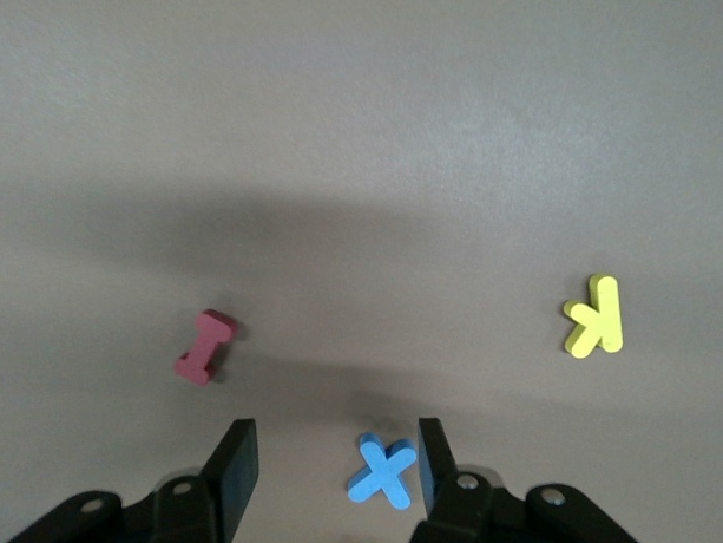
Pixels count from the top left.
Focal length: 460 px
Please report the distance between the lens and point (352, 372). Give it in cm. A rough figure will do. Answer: That's 20 centimeters.
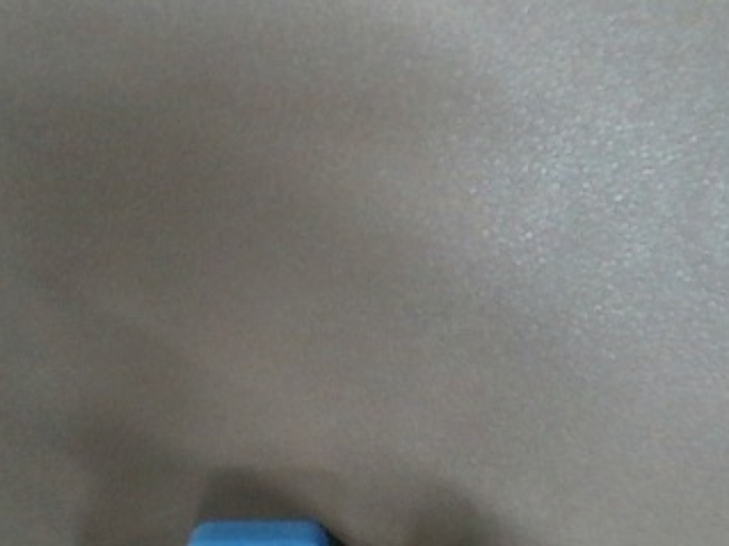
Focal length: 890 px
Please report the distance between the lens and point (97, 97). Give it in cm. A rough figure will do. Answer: That's 13 centimeters.
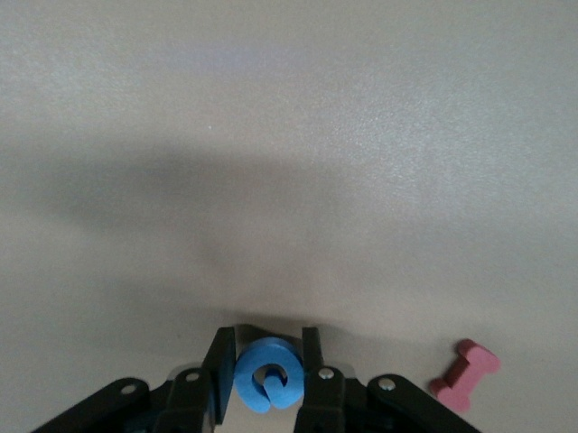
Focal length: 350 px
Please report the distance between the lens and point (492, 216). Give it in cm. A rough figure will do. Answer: That's 15 centimeters.
